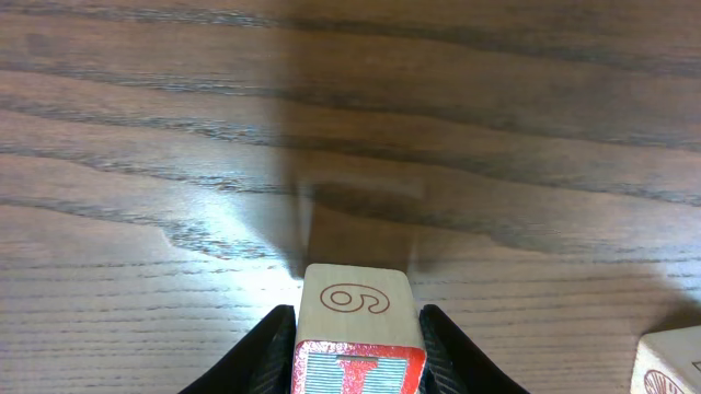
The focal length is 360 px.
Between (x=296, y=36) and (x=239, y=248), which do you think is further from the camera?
(x=239, y=248)

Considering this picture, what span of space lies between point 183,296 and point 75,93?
6.1cm

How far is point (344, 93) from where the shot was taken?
0.280 ft

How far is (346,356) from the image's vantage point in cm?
7.8

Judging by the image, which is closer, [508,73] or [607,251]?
[508,73]

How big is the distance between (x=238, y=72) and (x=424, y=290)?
80 mm

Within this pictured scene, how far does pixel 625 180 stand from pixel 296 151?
0.090m

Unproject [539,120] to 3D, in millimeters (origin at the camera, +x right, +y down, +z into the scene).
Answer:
(47, -19, 89)

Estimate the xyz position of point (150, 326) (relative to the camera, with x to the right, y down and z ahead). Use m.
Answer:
(-0.064, 0.041, 0.111)

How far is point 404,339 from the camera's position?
0.264 feet

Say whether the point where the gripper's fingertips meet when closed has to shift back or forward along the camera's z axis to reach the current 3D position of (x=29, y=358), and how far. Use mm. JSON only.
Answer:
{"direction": "forward", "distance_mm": 20}

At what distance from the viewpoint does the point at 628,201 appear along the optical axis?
0.326 feet

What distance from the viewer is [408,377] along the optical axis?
3.22 inches

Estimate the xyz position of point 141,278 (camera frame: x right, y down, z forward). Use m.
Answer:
(-0.062, 0.024, 0.104)

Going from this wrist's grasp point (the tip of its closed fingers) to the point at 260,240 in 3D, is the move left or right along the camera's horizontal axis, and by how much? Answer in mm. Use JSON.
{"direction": "left", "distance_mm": 25}

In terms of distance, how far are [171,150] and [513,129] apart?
0.087 m

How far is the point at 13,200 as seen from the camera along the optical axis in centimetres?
9.3

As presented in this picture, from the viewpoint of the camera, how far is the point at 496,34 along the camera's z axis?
81 mm

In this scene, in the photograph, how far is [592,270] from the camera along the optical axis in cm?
10.8

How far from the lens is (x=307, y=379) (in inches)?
3.15

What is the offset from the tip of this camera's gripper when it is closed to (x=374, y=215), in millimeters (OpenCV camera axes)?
(7, -29, 3)

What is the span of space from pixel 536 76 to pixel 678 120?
0.041 meters

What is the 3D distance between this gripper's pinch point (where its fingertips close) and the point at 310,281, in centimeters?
1.5

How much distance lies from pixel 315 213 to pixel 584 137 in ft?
0.240
